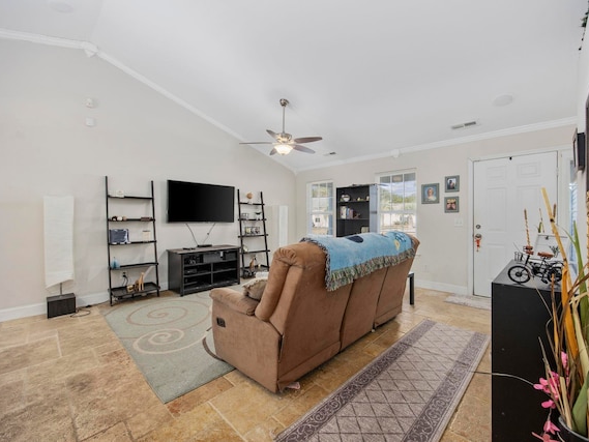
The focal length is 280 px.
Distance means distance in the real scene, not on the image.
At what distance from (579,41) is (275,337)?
3561 mm

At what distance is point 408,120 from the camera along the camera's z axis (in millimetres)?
4061

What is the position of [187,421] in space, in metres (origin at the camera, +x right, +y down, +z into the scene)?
(-0.64, 1.22, 1.70)

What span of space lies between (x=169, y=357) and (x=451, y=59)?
157 inches

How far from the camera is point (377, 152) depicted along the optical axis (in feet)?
17.4

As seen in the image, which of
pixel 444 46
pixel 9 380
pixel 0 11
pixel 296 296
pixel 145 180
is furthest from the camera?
pixel 145 180

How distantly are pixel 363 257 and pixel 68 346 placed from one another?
9.64 feet

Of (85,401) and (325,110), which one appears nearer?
(85,401)

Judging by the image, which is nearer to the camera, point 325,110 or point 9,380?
point 9,380

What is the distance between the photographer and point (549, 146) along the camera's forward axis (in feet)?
11.6

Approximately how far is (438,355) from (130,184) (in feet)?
15.6

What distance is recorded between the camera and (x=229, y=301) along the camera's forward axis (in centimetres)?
211

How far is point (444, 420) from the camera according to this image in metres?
1.65

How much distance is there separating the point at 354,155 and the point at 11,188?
17.3ft

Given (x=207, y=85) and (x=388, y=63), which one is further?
(x=207, y=85)

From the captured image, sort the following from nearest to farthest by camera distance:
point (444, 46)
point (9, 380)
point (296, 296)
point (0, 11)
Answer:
point (296, 296)
point (9, 380)
point (444, 46)
point (0, 11)

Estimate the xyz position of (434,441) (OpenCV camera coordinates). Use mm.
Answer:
(779, 1224, 1495)

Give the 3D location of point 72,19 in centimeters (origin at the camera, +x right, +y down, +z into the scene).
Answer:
(-267, -244, 344)

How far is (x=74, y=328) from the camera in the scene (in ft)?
10.5

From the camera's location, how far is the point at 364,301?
8.22 feet

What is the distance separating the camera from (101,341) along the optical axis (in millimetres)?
2859

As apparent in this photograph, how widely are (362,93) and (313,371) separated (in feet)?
10.9

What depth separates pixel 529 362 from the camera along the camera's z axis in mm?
1290
